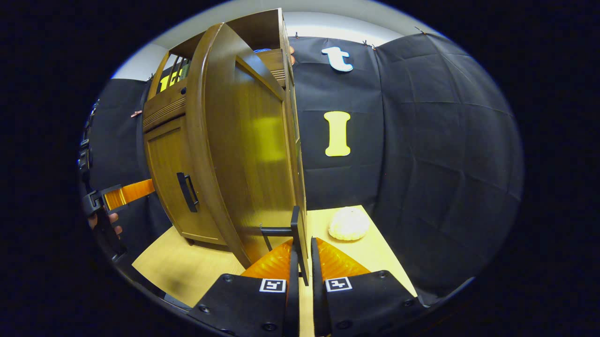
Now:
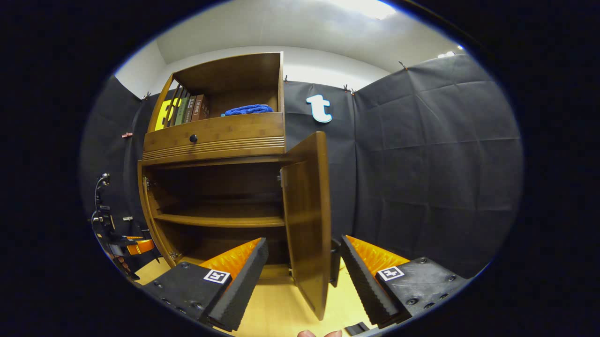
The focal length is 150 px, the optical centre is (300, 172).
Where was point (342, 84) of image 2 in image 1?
[361, 39]
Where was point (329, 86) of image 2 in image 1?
[347, 41]
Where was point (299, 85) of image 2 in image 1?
[312, 39]
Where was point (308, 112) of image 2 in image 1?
[325, 61]
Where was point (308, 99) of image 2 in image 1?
[324, 50]
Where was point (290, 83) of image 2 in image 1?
[301, 38]
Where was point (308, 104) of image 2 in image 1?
[324, 55]
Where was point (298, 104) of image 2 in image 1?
[312, 55]
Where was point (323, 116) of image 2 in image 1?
[343, 65]
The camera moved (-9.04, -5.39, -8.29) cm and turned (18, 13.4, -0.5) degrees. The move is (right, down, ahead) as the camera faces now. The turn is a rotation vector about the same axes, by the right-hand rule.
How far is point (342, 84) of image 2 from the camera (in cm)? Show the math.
In image 1: (361, 39)
Lens distortion: too large to triangulate
Depth by eye ≈ 132.8 cm
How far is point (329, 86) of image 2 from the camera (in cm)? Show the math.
In image 1: (347, 41)
Lens distortion: too large to triangulate
Depth by eye ≈ 125.8 cm
